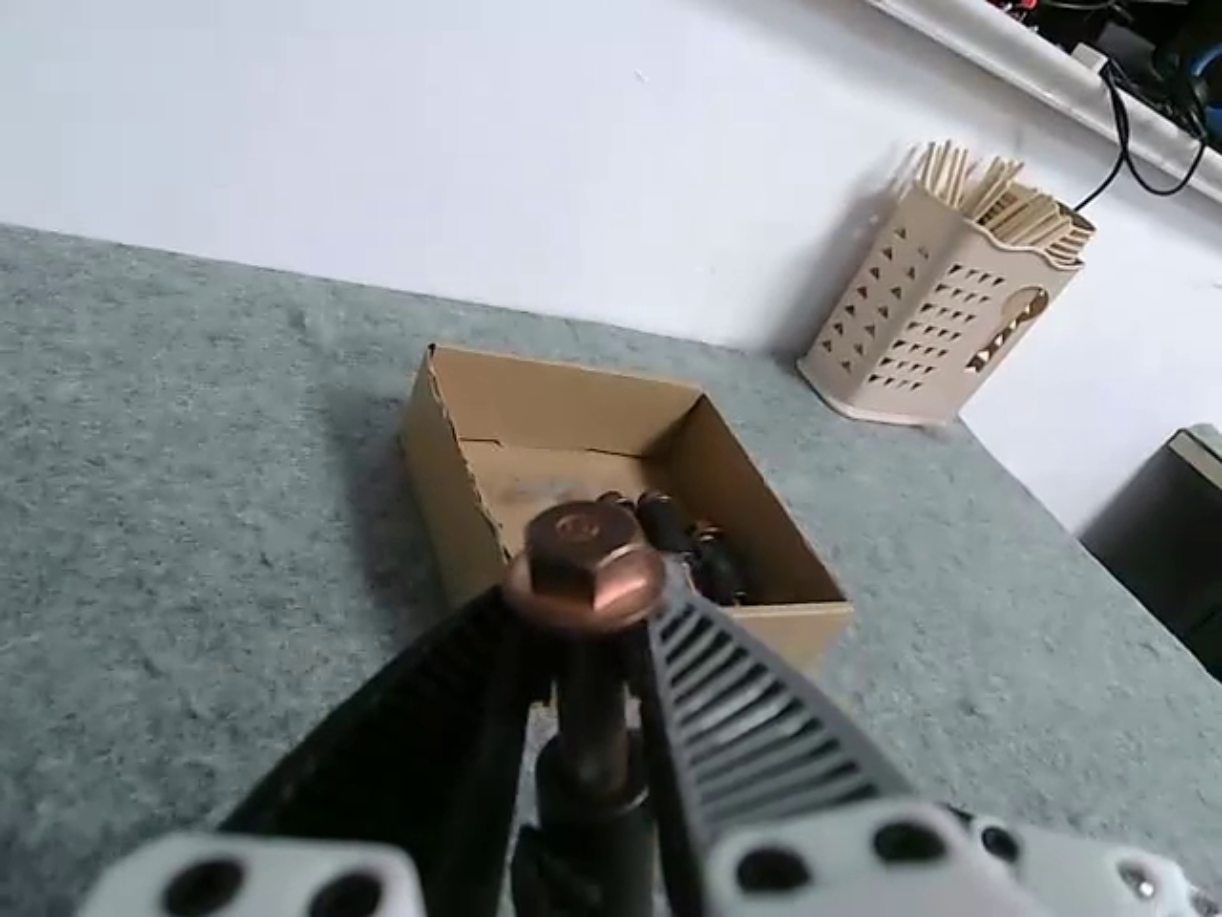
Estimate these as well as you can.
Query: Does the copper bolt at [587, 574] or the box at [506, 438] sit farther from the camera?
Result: The box
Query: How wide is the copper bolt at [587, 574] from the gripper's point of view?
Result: 2.1cm
